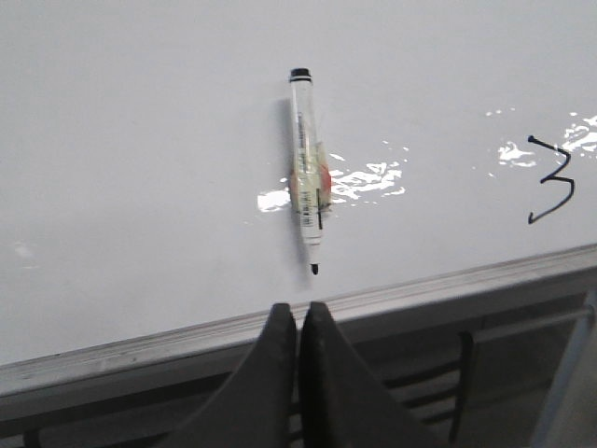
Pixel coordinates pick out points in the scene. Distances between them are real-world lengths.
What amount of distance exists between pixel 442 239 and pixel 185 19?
0.24m

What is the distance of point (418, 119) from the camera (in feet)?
1.14

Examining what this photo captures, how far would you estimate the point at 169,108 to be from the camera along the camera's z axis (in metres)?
0.32

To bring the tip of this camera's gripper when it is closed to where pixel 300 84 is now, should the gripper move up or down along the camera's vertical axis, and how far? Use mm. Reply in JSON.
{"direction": "up", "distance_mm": 113}

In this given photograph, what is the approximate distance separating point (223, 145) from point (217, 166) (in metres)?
0.02

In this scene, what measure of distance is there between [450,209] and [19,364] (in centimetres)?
31.4

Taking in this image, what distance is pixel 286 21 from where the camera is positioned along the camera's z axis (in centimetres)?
33.0

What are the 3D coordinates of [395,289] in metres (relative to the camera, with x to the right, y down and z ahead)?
(0.072, 0.063, 0.342)

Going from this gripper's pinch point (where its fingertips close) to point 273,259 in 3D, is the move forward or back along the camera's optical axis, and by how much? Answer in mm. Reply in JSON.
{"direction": "forward", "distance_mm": 211}

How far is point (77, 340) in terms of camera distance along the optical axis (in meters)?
0.30

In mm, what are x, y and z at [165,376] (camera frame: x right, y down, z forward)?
(-95, 121, 328)

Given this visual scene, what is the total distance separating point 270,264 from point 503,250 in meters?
0.18

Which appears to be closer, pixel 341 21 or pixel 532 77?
pixel 341 21

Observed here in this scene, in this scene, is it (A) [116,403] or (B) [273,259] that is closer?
(B) [273,259]

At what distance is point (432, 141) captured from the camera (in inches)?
13.67

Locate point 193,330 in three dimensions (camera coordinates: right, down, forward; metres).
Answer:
(-0.073, 0.086, 0.318)

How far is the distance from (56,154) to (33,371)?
0.14 metres

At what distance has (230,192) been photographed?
32.2 centimetres

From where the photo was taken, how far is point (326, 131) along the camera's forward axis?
33.4 cm

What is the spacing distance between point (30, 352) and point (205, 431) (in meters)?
0.29

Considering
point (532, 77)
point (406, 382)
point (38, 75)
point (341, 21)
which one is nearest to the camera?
point (38, 75)

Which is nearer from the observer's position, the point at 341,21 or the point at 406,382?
the point at 341,21

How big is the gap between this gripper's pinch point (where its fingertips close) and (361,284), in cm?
22.8

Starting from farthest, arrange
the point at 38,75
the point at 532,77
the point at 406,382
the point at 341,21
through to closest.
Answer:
the point at 406,382 → the point at 532,77 → the point at 341,21 → the point at 38,75

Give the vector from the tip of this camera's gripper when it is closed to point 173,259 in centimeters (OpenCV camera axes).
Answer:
(-8.5, 0.4, 19.9)

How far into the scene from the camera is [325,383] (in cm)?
7.8

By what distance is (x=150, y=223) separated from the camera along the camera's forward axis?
0.31m
